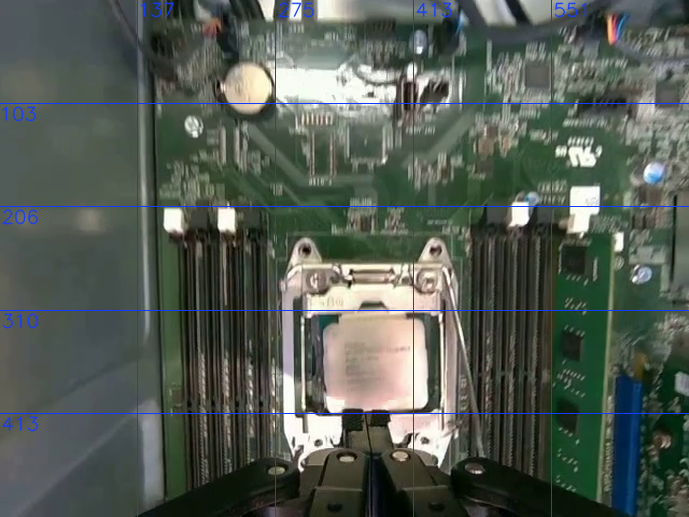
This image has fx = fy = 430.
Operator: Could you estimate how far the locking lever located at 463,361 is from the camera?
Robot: 0.187 metres
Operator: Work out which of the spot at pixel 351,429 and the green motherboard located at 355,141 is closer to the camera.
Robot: The spot at pixel 351,429
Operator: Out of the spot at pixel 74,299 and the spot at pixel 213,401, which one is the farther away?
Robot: The spot at pixel 213,401
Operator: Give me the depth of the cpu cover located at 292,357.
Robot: 0.184 metres
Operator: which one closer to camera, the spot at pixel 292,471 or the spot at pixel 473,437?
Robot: The spot at pixel 292,471
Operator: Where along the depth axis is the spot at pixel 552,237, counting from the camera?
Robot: 0.179 metres
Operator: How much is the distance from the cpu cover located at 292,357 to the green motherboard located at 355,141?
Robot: 0.096 metres
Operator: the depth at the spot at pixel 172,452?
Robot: 0.186 metres
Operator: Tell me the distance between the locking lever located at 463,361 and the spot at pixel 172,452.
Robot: 0.134 metres
